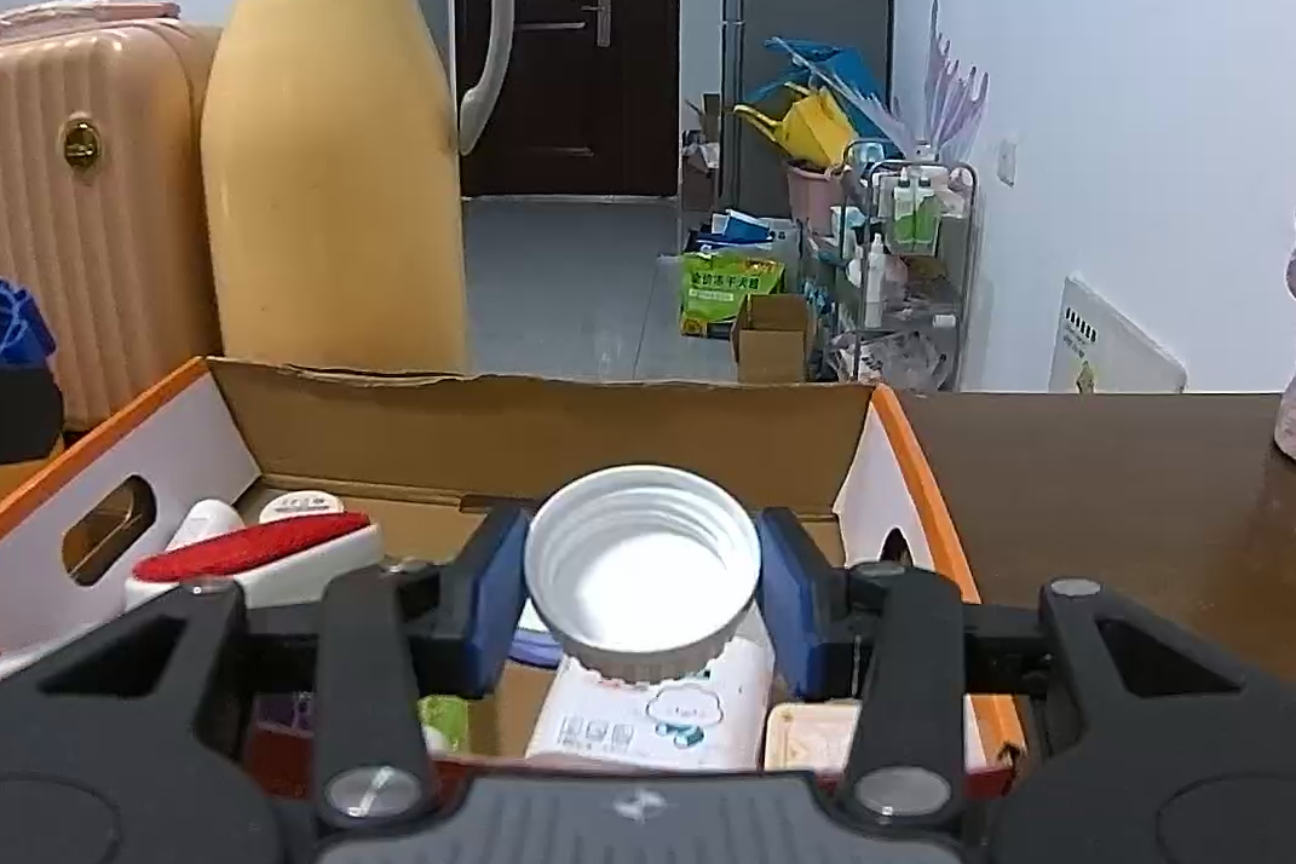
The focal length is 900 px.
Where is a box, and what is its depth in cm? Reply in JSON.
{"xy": [771, 335], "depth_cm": 209.4}
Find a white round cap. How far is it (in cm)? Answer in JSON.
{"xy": [643, 559], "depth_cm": 14.0}
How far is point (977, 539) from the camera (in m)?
0.39
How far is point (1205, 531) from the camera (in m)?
0.38
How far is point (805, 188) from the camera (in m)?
2.61
